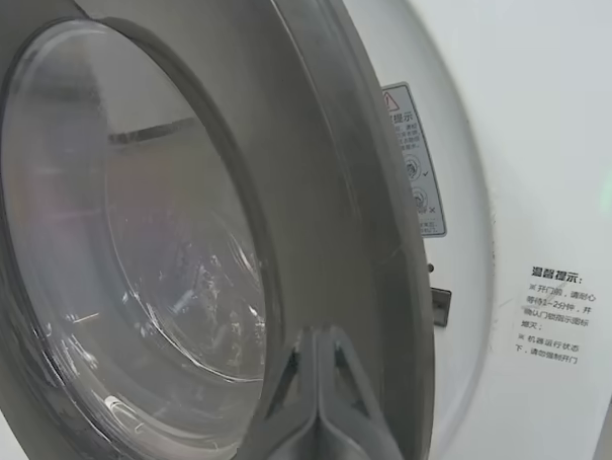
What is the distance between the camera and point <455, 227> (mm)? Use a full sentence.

From the viewpoint of this photo, point <455, 227> is 274 mm away.

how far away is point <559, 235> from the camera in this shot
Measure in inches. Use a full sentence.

The camera is separated from point <559, 235> by 9.2 in.

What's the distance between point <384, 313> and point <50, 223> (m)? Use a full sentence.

The segment joining point <384, 313> and point <50, 223> has a length of 0.345 m.

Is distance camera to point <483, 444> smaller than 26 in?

yes

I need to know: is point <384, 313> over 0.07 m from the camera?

yes

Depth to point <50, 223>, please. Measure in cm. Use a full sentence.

Measured from the camera, point <50, 223> is 41.6 cm away.

